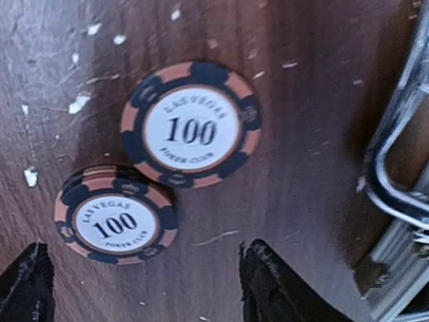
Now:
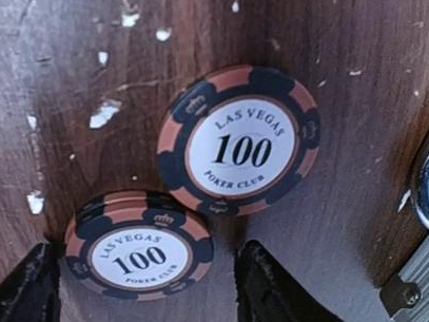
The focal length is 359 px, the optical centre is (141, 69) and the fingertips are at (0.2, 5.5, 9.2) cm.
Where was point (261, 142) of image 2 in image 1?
[206, 124]
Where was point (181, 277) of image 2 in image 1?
[152, 242]
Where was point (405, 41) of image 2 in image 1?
[339, 36]
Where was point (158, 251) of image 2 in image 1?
[129, 217]
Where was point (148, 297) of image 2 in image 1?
[126, 261]
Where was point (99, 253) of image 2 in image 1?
[81, 218]
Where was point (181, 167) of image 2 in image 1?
[140, 144]
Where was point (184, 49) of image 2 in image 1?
[137, 49]
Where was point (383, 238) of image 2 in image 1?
[346, 218]
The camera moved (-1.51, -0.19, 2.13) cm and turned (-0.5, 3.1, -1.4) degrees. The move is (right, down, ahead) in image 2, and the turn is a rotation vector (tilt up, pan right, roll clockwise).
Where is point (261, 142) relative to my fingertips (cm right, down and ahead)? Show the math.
Match in image 1: (206, 124)
Lens distortion: small
Without the rotation = (206, 124) rotated by (0.5, -3.1, 1.4) degrees = (185, 122)
Parallax in x = 185 − 261 = -76 px
Pixels from centre = 185 − 141 = 44 px
Depth = (focal length × move right − pixels from centre × move ahead) ÷ parallax = (359 × (-1.51) − 44 × 2.13) ÷ (-76) = (-542.09 − 93.72) ÷ (-76) = -635.81 ÷ (-76) = 8.4 cm
Right of the camera = (x − centre x) × depth ÷ focal length = (261 − 141) × 8.4 ÷ 359 = 2.8 cm
Down from the camera = (y − centre y) × depth ÷ focal length = (142 − 69) × 8.4 ÷ 359 = 1.7 cm
From the fingertips = (right, down, depth) − fingertips = (2.8, 1.7, 8.4) − (0.2, 5.5, 9.2) = (2.6, -3.8, -0.8) cm
Would closing now pinch that exact spot? no
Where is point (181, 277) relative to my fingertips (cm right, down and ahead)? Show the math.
Match in image 1: (152, 242)
Lens distortion: too large to triangulate
Depth by eye ≈ 9.0 cm
Right of the camera ≈ 1.1 cm
Down from the camera ≈ 5.9 cm
From the fingertips = (right, down, depth) − fingertips = (1.1, 5.9, 9.0) − (0.2, 5.5, 9.2) = (0.9, 0.4, -0.2) cm
Would closing now pinch that exact spot? yes
